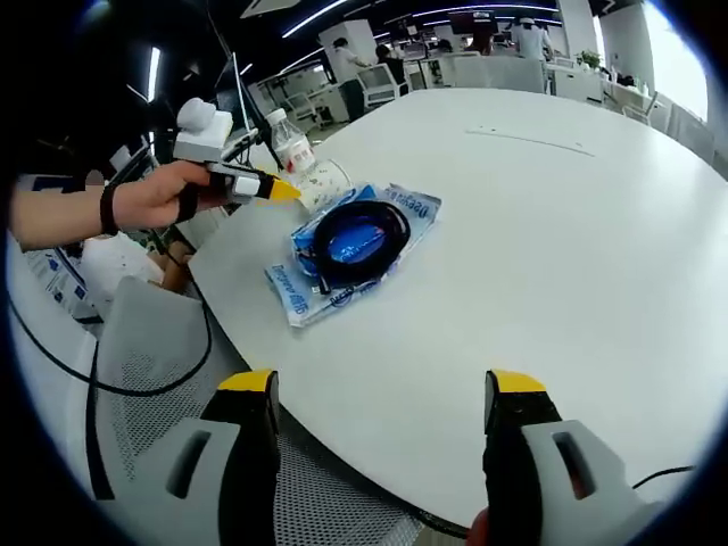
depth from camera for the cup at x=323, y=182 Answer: Approx. 0.338 meters.
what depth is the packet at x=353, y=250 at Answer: Approx. 0.268 meters.
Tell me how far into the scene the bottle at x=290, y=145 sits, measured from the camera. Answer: Approx. 0.336 meters.
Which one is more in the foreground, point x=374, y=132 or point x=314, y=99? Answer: Point x=374, y=132.
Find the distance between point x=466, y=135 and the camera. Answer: Approx. 0.431 meters.
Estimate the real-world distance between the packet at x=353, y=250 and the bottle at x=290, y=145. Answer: Approx. 0.222 meters.
